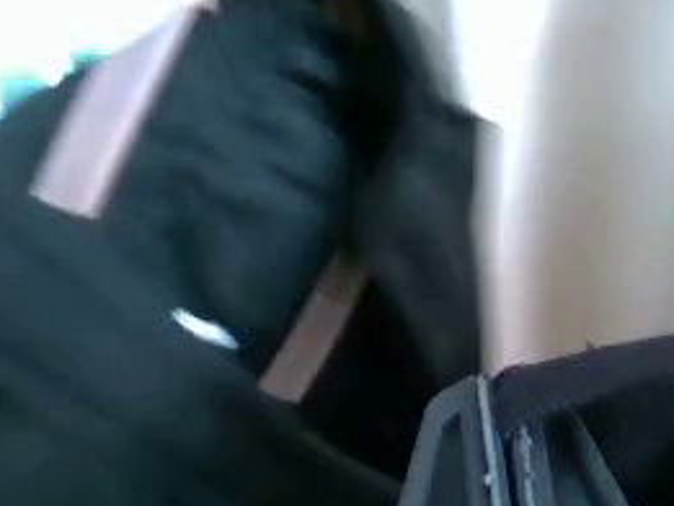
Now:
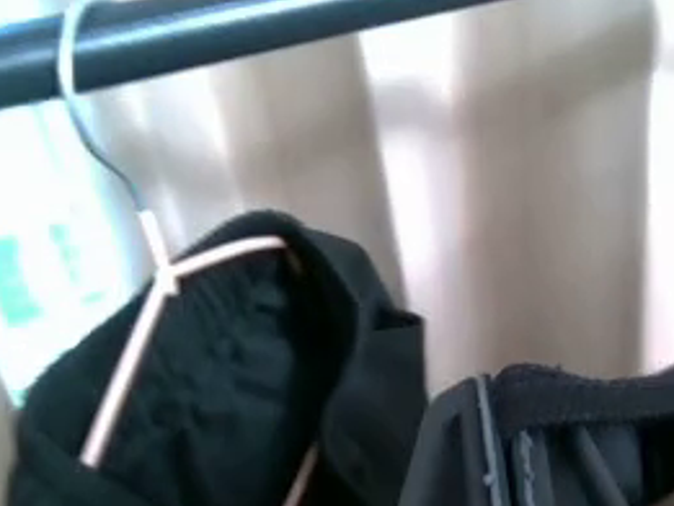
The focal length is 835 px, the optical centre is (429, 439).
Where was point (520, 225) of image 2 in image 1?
[603, 29]
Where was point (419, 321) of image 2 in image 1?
[474, 121]
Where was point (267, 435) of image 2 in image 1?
[296, 237]
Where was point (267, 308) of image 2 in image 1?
[305, 77]
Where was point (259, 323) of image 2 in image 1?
[294, 95]
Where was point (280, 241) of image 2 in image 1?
out of view
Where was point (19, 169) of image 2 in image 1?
out of view
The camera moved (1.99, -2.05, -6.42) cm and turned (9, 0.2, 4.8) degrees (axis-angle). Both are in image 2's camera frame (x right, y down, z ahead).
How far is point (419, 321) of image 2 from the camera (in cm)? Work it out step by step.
Same point in image 1: (474, 121)
Lens distortion: small
Corrected for the turn = (474, 121) rotated by (-9, -0.2, -4.8) degrees = (449, 261)
Parallax in y = 261 − 321 = -60 px
Pixels from centre = 261 − 439 = -178 px
Depth = (focal length × move down − pixels from centre × move ahead) / parallax = (835 × (-2.05) − (-178) × (-6.42)) / (-60) = (-1711.75 − 1142.76) / (-60) = -2854.51 / (-60) = 47.6 cm
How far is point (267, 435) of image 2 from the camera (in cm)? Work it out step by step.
Same point in image 1: (296, 237)
Lens distortion: small
Corrected for the turn = (296, 237) rotated by (-9, -0.2, -4.8) degrees = (286, 383)
Parallax in y = 383 − 435 = -52 px
Pixels from centre = 383 − 439 = -56 px
Depth = (focal length × move down − pixels from centre × move ahead) / parallax = (835 × (-2.05) − (-56) × (-6.42)) / (-52) = (-1711.75 − 359.52) / (-52) = -2071.27 / (-52) = 39.8 cm
